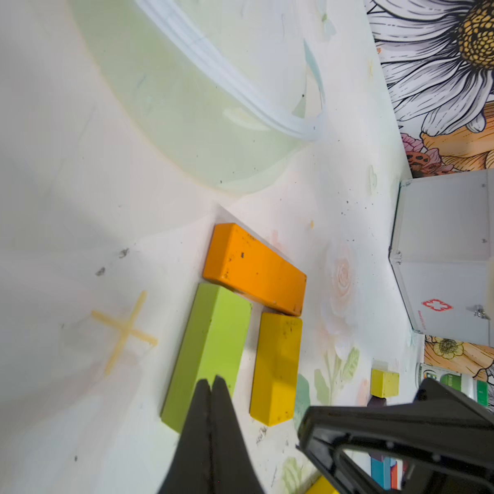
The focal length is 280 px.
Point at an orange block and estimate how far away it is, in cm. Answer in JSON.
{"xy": [245, 266], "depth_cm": 14.6}
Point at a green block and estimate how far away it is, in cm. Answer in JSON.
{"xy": [215, 335], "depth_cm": 12.9}
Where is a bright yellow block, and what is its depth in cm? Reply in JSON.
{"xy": [383, 379], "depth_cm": 34.3}
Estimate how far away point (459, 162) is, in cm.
51.6
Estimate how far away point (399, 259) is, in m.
0.41
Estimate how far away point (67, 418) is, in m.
0.10
